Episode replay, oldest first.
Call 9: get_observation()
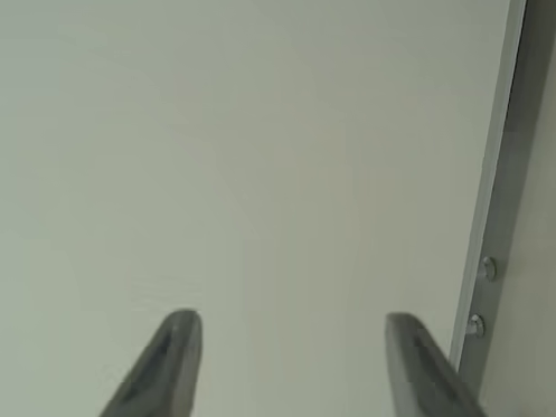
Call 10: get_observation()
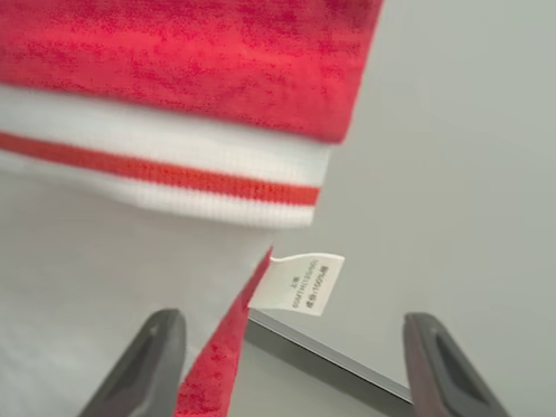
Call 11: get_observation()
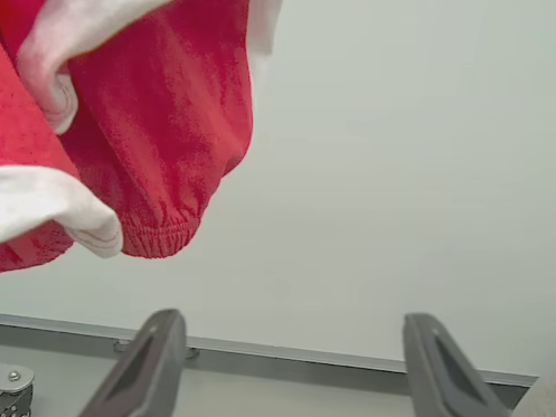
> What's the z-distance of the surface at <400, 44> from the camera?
Roughly 60.1cm
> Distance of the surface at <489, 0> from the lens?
Roughly 57.3cm
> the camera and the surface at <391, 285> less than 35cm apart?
Nope
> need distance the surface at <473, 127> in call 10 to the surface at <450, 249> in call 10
Roughly 13.6cm
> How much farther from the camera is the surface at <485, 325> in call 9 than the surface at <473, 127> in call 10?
33.7cm
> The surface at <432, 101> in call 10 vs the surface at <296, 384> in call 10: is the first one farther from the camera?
Nope
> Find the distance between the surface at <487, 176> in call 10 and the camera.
Roughly 56.8cm
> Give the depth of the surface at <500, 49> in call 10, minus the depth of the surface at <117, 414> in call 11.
44.1cm
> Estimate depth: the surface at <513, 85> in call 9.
Roughly 75.8cm
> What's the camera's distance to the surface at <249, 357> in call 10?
Roughly 77.5cm
